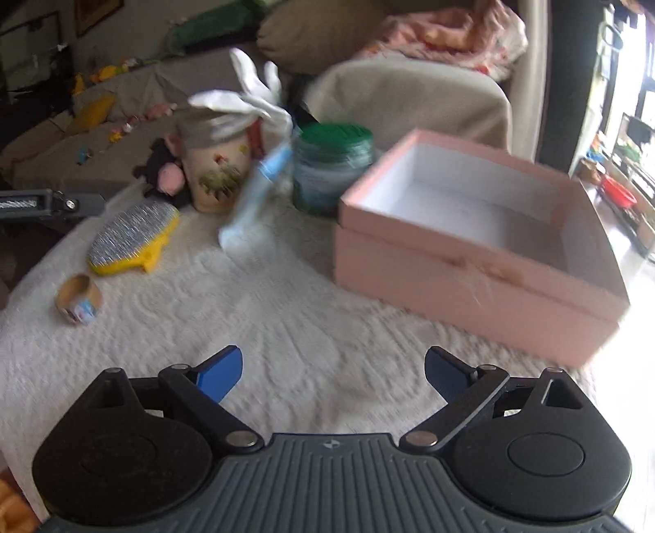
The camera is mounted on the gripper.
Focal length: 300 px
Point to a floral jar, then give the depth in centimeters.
x=215, y=176, 27.7cm

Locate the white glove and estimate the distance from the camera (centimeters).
x=246, y=99, 25.6cm

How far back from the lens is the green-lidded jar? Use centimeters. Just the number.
23.5

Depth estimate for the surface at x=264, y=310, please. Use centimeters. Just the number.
21.3

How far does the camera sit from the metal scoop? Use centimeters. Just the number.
Can't see any metal scoop

